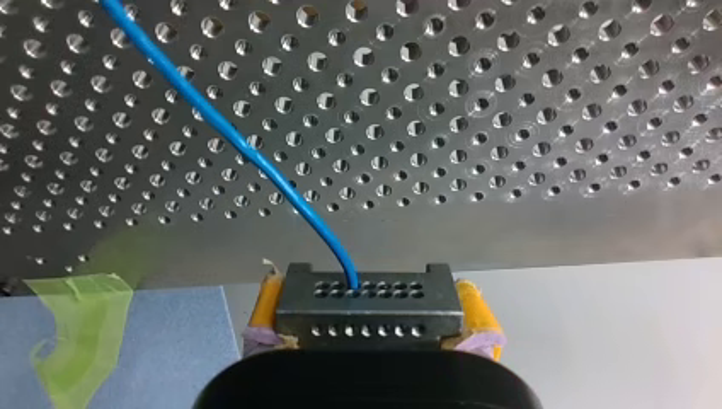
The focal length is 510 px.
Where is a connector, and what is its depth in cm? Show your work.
Position in the image: (341, 324)
Endpoints: (276, 305), (462, 305)
Size in pixels = 462 - 276 = 186 px
True size ≈ 4.1 cm
Depth = focal length · true size / size in pixels = 510 · 4.1 / 186 = 11.2 cm
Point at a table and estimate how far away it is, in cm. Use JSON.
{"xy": [610, 328], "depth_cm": 59.4}
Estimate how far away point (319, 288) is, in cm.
12.0
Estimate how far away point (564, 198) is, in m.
0.279
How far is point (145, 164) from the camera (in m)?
0.270
